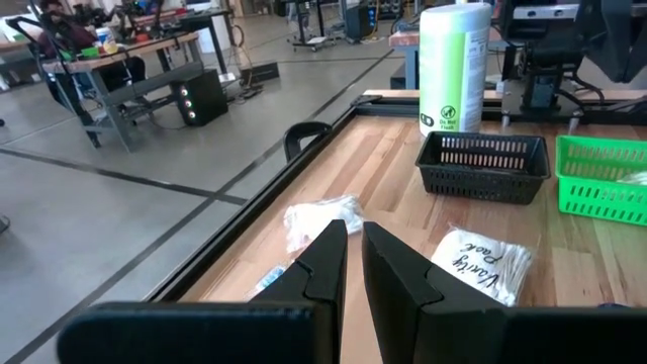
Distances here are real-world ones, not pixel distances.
point-to-point distance pixel 70,152–pixel 258,61 - 3.0 meters.
closest to lens, pixel 70,152 or pixel 84,189 - Pixel 84,189.
pixel 479,157 z distance from camera - 0.5 meters.
